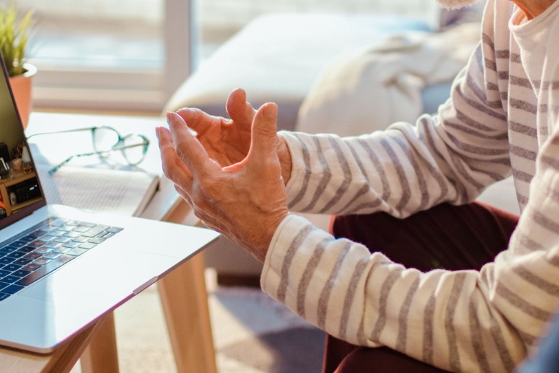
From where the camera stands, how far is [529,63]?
1209mm

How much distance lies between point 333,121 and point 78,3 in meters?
2.13

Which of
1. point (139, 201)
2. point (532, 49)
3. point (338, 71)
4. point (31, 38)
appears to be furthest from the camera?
point (31, 38)

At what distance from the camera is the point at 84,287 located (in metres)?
1.05

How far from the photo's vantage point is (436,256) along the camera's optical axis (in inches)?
53.2

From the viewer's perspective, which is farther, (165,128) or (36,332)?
(165,128)

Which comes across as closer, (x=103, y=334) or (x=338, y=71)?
(x=103, y=334)

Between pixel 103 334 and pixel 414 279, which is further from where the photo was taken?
pixel 103 334

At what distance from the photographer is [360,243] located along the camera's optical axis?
1.30 meters

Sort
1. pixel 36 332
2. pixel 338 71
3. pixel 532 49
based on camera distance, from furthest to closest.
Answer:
1. pixel 338 71
2. pixel 532 49
3. pixel 36 332

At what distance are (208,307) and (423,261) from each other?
2.27ft

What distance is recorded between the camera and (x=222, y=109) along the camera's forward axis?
2292mm

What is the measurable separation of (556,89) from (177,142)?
425 millimetres

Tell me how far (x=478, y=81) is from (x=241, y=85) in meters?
1.07

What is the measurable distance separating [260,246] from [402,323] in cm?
18

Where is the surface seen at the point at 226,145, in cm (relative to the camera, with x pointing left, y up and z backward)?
(7, 6, -139)

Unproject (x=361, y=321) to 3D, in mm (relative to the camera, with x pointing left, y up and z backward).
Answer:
(-86, -139, -1075)

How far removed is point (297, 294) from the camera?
42.7 inches

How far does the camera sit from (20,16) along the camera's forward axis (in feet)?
13.0

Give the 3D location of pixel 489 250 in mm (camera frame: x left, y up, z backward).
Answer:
(-280, -85, -1372)

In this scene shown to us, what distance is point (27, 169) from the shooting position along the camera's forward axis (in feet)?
4.19

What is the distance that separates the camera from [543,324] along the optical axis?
991 millimetres

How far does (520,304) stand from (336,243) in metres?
0.21
